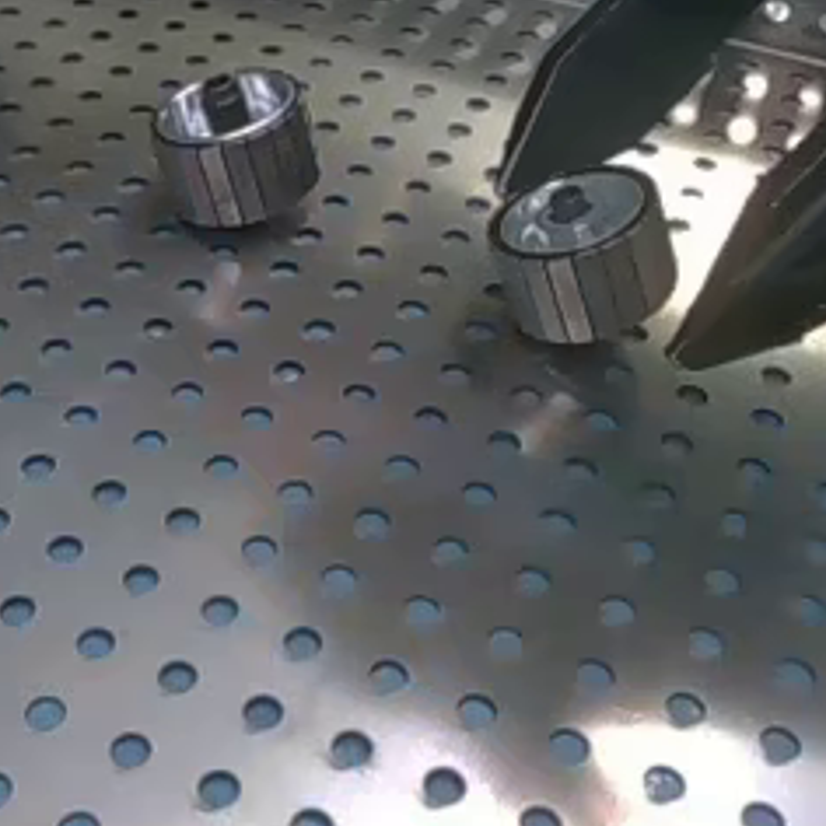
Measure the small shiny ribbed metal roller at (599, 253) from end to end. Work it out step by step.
Real span ≈ 3.3 cm
Edges: (501, 282), (666, 235)
Apparent span = √((666 - 501)² + (282 - 235)²) = 172 px
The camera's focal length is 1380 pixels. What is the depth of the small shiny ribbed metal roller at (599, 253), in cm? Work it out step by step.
Distance from the camera = focal length · real span / apparent span = 1380 · 3.3 / 172 = 26.5 cm
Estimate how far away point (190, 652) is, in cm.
21.7
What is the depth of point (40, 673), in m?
0.213
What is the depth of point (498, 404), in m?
0.264
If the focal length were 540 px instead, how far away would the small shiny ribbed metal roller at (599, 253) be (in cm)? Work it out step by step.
Distance from the camera = focal length · real span / apparent span = 540 · 3.3 / 172 = 10.4 cm
